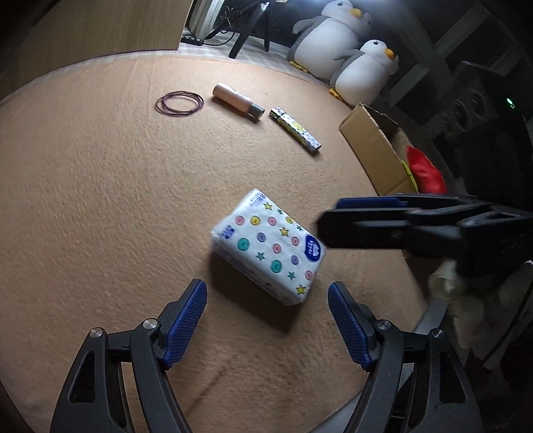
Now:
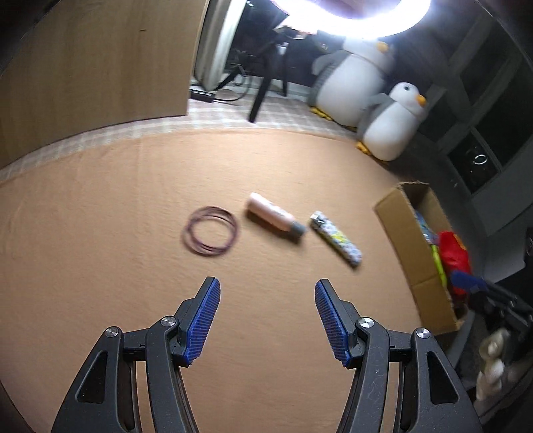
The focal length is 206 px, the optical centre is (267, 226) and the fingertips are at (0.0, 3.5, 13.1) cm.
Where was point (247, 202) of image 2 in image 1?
[214, 88]
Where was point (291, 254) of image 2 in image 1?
[249, 127]
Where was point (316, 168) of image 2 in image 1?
[284, 91]
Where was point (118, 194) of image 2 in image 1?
[111, 85]
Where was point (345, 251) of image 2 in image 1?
[302, 137]
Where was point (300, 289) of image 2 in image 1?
[253, 152]
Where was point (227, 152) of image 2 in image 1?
[206, 69]
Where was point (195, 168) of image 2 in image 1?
[177, 74]
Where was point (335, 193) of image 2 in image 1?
[301, 108]
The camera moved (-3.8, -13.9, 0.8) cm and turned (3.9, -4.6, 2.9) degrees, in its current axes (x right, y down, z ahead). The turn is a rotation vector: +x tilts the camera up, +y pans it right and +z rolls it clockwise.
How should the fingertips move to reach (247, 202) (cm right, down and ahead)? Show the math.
In image 1: (214, 88)
Lens distortion: too large to triangulate
Depth: about 23.4 cm
Right of the camera: about -2.3 cm
Down from the camera: about -2.9 cm
Offset = (right, down, depth) - fingertips = (-2.3, -2.9, 23.4) - (0.0, 3.5, 13.1) = (-2.3, -6.4, 10.3) cm
Is that point where the fingertips would close? no
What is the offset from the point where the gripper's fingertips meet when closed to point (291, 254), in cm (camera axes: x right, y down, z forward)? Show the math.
In image 1: (249, 127)
Lens distortion: too large to triangulate
Depth: about 23.6 cm
Right of the camera: about 2.9 cm
Down from the camera: about 3.2 cm
Offset = (right, down, depth) - fingertips = (2.9, 3.2, 23.6) - (0.0, 3.5, 13.1) = (2.9, -0.3, 10.5) cm
Is that point where the fingertips would close? no
